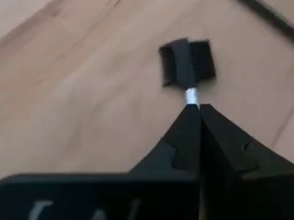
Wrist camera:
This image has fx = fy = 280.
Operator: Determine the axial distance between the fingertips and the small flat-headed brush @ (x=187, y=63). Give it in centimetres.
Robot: 2.7 centimetres
